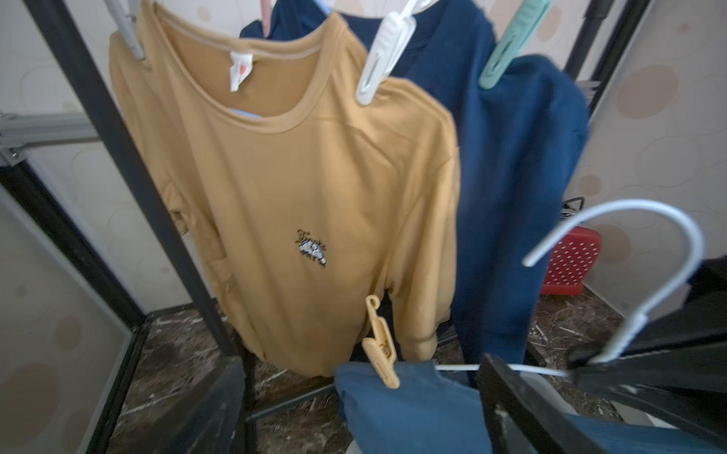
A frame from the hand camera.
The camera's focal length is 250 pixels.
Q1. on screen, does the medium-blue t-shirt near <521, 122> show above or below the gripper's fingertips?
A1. Above.

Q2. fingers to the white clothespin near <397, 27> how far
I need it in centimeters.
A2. About 17.2 centimeters.

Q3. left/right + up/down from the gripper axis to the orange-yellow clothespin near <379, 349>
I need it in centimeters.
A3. Right: 1.5 centimeters / down: 8.8 centimeters.

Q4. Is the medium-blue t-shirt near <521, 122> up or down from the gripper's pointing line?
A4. Up.

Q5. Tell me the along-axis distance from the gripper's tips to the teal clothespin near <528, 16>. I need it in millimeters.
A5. About 144 millimeters.

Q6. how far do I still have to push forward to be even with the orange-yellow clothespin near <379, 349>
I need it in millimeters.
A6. About 80 millimeters.

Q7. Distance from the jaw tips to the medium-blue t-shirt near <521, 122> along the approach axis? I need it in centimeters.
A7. About 14.1 centimeters.

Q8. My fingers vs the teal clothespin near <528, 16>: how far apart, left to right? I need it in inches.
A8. Right: 4.3 inches.

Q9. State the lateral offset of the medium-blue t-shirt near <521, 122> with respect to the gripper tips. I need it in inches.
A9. Right: 4.7 inches.

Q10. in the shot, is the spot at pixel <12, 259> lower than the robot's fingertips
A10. No.

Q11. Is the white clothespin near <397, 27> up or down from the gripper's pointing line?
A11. Up.

